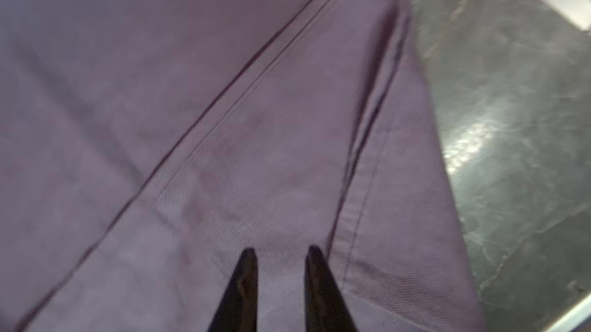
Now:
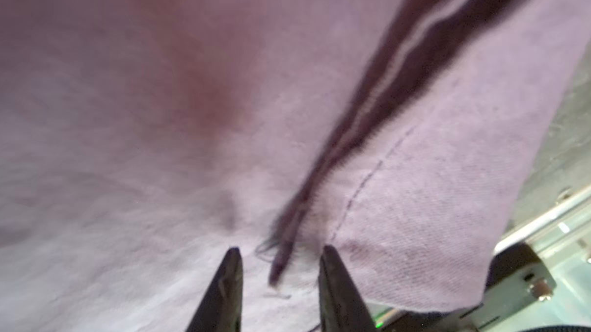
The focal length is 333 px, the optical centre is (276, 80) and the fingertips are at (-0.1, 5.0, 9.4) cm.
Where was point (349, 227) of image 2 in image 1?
[358, 250]
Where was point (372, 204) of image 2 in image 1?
[369, 239]
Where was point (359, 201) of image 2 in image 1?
[359, 234]
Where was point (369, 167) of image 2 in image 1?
[356, 213]
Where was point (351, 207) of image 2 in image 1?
[356, 237]
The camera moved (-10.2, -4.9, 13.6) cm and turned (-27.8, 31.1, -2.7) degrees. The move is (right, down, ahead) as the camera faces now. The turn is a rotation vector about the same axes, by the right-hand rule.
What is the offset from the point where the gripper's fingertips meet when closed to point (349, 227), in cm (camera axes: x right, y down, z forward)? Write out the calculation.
In image 1: (358, 250)
Lens distortion: small
With the camera's turn undone = (358, 250) rotated by (27.8, -31.1, 2.7) degrees = (166, 73)
Disparity in x = 166 − 349 = -183 px
Pixels from centre = 166 − 276 = -110 px
Depth = (focal length × move right − pixels from centre × move ahead) ÷ disparity = (333 × (-10.2) − (-110) × 13.6) ÷ (-183) = (-3396.6 − (-1496)) ÷ (-183) = -1900.6 ÷ (-183) = 10.4 cm
Right of the camera ≈ 2.3 cm
Down from the camera ≈ 4.3 cm
From the fingertips = (right, down, depth) − fingertips = (2.3, 4.3, 10.4) − (-0.1, 5.0, 9.4) = (2.4, -0.7, 1.0) cm
Would closing now pinch that exact spot? maybe
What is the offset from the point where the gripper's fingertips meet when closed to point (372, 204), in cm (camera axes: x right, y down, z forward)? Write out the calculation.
In image 1: (369, 239)
Lens distortion: small
With the camera's turn undone = (369, 239) rotated by (27.8, -31.1, 2.7) degrees = (177, 63)
Disparity in x = 177 − 372 = -195 px
Pixels from centre = 177 − 276 = -99 px
Depth = (focal length × move right − pixels from centre × move ahead) ÷ disparity = (333 × (-10.2) − (-99) × 13.6) ÷ (-195) = (-3396.6 − (-1346.4)) ÷ (-195) = -2050.2 ÷ (-195) = 10.5 cm
Right of the camera ≈ 3.0 cm
Down from the camera ≈ 3.7 cm
From the fingertips = (right, down, depth) − fingertips = (3.0, 3.7, 10.5) − (-0.1, 5.0, 9.4) = (3.1, -1.3, 1.1) cm
Would closing now pinch that exact spot? no
